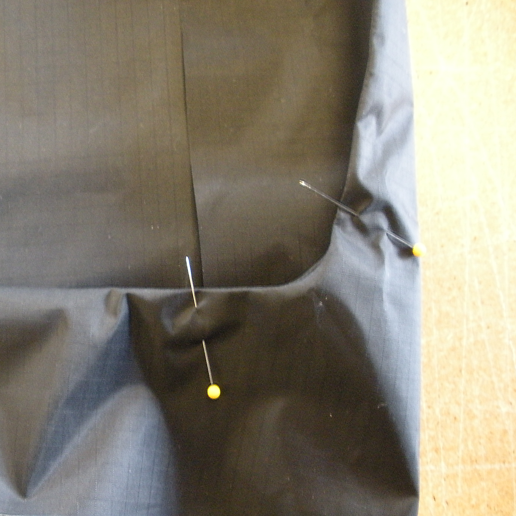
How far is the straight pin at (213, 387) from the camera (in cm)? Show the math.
Edges: (188, 256), (211, 398)
True size ≈ 4.5 cm
Size in pixels = √((211 − 188)² + (398 − 256)²) = 144 px
Focal length ≈ 710 px
Distance = focal length × true size ÷ size in pixels = 710 × 4.5 ÷ 144 = 22.2 cm
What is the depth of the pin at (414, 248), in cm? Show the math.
Edges: (300, 185), (426, 252)
True size ≈ 4.5 cm
Size in pixels = √((426 − 300)² + (252 − 185)²) = 143 px
Distance = focal length × true size ÷ size in pixels = 710 × 4.5 ÷ 143 = 22.3 cm
